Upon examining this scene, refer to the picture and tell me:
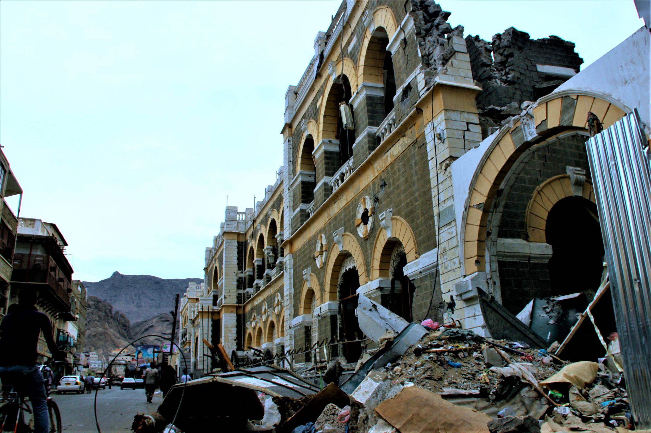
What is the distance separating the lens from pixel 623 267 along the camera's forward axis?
487 cm

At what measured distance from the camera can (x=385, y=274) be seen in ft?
35.0

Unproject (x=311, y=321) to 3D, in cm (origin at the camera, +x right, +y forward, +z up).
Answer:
(-42, 1552, -318)

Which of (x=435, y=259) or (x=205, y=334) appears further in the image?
(x=205, y=334)

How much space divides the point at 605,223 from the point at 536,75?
612 cm

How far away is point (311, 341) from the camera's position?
50.3 ft

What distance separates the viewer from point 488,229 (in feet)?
25.4

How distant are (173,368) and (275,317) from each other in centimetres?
801

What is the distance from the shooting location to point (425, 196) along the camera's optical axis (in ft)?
29.5

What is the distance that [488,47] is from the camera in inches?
408

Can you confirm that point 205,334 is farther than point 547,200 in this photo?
Yes

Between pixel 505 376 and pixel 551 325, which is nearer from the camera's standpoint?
pixel 505 376

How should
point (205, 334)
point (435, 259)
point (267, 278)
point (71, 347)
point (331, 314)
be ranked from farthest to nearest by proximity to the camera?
point (71, 347) > point (205, 334) > point (267, 278) > point (331, 314) > point (435, 259)

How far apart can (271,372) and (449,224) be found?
3750 millimetres

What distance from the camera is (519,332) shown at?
22.5 ft

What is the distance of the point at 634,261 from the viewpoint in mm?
4762

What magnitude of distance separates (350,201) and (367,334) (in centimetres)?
426

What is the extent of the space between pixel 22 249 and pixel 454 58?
3135 centimetres

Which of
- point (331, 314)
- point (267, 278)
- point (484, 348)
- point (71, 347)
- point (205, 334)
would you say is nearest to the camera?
point (484, 348)

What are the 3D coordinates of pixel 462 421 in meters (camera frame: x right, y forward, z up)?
(1.10, 4.13, -1.65)

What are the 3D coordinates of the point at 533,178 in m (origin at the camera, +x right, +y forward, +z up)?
(3.47, 8.59, 0.64)

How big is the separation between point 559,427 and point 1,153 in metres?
22.9

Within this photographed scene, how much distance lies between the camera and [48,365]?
5578mm
